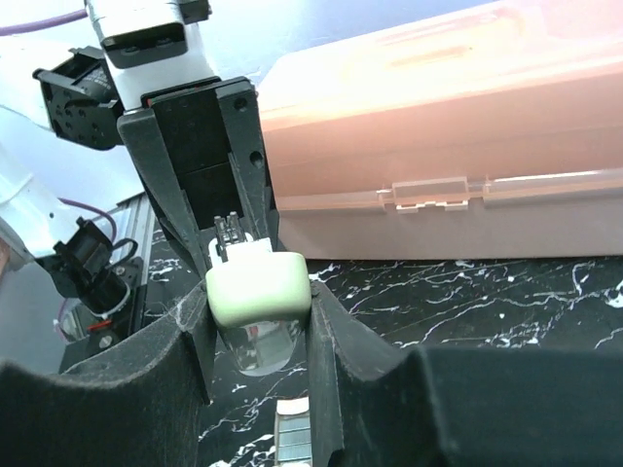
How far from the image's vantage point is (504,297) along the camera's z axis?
44.1 centimetres

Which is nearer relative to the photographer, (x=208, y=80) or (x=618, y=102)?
(x=208, y=80)

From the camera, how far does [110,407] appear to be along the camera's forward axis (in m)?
0.051

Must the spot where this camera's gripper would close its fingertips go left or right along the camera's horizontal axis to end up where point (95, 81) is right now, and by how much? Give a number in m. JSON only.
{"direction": "left", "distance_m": 0.155}

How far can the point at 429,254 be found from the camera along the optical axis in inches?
19.35

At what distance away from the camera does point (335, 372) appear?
0.245ft

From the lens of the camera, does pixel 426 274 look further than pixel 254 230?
Yes

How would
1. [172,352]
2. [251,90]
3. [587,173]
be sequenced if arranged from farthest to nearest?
1. [587,173]
2. [251,90]
3. [172,352]

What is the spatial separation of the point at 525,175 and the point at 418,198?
3.67 inches

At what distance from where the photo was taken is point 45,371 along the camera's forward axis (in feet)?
1.881

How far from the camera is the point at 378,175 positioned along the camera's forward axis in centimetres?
42.4

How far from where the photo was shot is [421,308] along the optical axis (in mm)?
462

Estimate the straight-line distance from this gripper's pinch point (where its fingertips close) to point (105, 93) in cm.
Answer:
25.9

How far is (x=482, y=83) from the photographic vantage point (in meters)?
0.356

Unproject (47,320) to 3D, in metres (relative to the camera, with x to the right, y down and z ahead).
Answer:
(-0.436, 0.144, 0.664)

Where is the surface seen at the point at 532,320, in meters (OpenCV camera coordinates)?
(0.211, 0.083, 0.414)

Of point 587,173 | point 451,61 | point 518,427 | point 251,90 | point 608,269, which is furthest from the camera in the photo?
point 608,269

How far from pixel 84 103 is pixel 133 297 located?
1.230 ft

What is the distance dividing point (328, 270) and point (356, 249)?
0.174ft

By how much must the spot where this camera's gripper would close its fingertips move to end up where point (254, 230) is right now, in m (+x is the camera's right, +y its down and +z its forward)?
(-0.017, -0.021, 0.100)

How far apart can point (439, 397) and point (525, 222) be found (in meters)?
0.427

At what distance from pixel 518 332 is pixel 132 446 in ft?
1.375

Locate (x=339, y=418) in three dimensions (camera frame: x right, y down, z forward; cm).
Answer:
(0.4, 3.1, 7.0)

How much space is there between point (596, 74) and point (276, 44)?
0.554m

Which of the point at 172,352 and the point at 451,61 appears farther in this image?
the point at 451,61

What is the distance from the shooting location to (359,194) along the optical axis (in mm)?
443

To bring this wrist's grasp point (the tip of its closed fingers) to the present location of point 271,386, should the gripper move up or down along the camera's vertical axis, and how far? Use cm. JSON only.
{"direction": "down", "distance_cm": 14.4}
